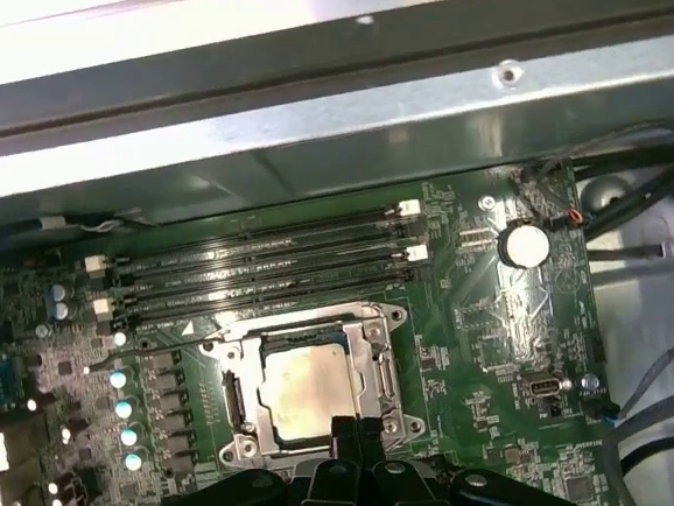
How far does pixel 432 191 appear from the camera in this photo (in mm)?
226

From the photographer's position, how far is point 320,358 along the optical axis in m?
0.219

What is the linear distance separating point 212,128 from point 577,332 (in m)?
0.212

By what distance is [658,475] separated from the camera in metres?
0.239

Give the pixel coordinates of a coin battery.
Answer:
(527, 246)

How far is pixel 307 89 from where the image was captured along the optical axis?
3.06 inches

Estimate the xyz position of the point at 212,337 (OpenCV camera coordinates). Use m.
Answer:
(-0.061, 0.042, 0.226)

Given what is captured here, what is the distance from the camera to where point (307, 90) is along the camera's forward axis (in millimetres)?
78

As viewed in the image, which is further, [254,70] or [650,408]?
[650,408]

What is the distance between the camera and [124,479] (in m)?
0.228

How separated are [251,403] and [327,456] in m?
0.044

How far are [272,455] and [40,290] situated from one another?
0.143 meters

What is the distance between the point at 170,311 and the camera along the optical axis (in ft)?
0.742

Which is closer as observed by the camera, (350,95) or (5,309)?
(350,95)

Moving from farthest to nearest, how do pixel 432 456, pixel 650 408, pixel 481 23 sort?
1. pixel 432 456
2. pixel 650 408
3. pixel 481 23

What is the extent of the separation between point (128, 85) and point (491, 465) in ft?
0.750

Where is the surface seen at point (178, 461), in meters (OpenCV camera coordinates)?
(-0.078, 0.103, 0.225)

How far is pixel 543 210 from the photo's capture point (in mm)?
226
